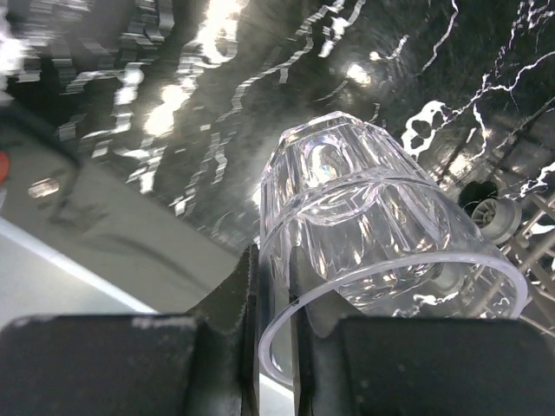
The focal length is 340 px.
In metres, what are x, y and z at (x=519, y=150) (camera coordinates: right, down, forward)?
(0.174, -0.045, 0.246)

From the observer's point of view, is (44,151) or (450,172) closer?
(450,172)

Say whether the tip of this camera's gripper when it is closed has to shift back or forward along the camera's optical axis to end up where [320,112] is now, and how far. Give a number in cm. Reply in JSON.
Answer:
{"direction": "forward", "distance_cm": 10.0}

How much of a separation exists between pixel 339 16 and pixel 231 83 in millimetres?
86

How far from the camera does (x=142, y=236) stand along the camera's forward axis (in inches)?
12.39

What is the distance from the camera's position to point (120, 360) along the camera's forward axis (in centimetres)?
3.1

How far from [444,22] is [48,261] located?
404mm

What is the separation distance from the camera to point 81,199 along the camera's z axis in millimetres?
304

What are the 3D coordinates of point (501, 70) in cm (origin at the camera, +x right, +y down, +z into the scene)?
(14.7, -9.4, 22.4)

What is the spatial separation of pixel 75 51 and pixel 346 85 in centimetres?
20.0

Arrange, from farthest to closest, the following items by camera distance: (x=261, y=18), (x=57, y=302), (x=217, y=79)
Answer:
(x=57, y=302) → (x=217, y=79) → (x=261, y=18)

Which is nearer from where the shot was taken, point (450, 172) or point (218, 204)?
point (450, 172)

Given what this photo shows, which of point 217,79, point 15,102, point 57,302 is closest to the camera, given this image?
point 217,79

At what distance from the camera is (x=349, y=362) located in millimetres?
38

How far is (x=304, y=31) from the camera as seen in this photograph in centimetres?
22.6

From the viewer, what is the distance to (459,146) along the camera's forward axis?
9.82 inches

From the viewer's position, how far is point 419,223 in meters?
0.09

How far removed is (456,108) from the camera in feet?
0.78

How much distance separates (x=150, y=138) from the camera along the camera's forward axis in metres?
0.27

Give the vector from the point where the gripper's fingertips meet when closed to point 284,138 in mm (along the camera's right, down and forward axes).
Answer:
(4, -75, 109)

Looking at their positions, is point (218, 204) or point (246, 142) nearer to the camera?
point (246, 142)

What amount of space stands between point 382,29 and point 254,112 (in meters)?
0.10

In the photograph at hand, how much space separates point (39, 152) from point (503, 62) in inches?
14.24

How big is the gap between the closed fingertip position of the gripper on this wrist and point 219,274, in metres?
0.19

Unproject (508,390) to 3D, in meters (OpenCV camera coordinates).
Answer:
(0.020, 0.016, 0.030)

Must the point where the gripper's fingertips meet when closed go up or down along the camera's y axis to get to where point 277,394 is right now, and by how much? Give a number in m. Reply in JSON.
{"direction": "down", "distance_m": 0.197}

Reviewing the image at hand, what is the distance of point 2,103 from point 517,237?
0.42 metres
